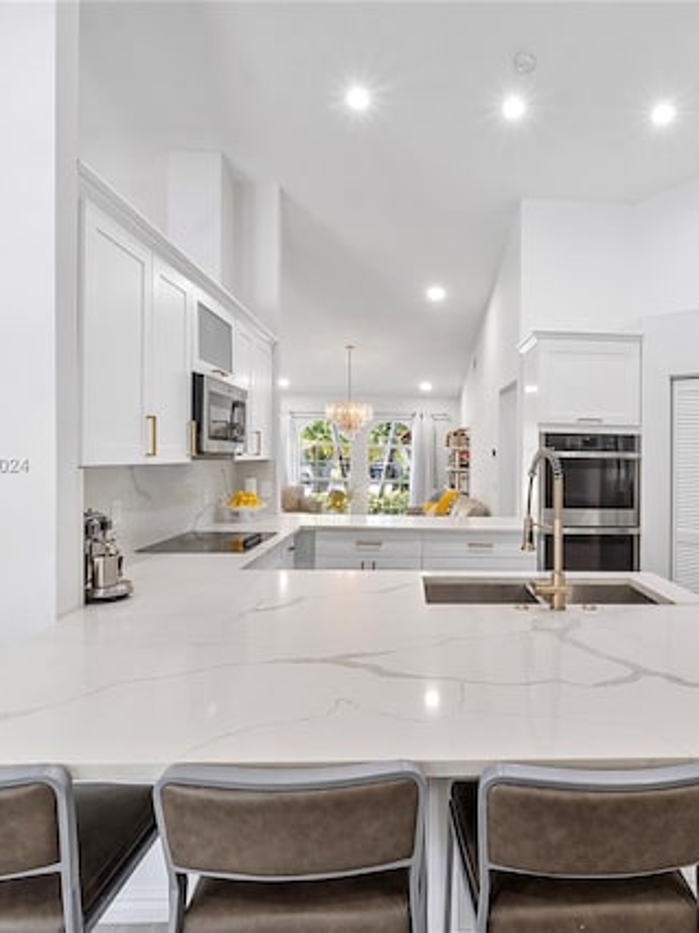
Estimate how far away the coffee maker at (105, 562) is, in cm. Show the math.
Edges: (98, 510), (100, 603)
True size ≈ 28.7 cm
Apparent size = √((100 - 98)² + (603 - 510)²) = 93 px
Focal length ≈ 660 px
Distance from the camera = focal length · true size / apparent size = 660 · 28.7 / 93 = 203.7 cm
